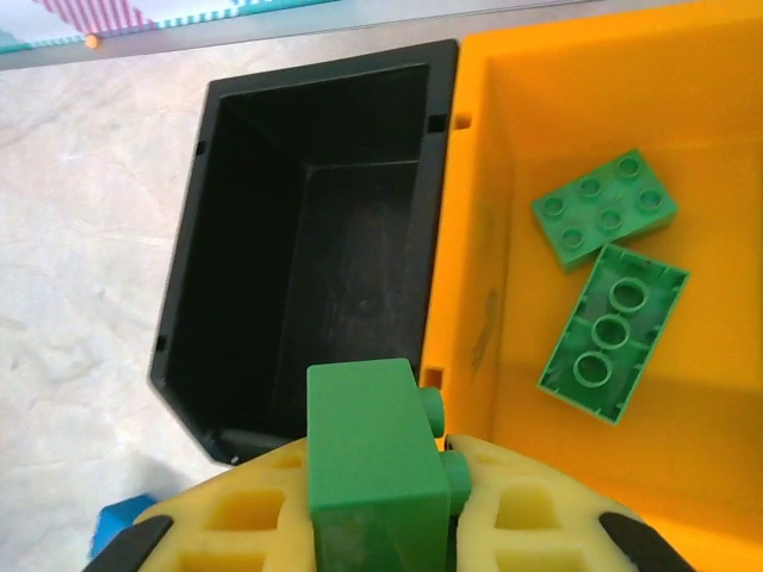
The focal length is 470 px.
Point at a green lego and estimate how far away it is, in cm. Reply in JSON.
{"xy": [632, 292], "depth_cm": 18.1}
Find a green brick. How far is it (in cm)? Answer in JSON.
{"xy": [385, 493], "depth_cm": 6.2}
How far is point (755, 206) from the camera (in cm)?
18.4
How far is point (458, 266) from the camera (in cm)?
15.2
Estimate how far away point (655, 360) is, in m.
0.190
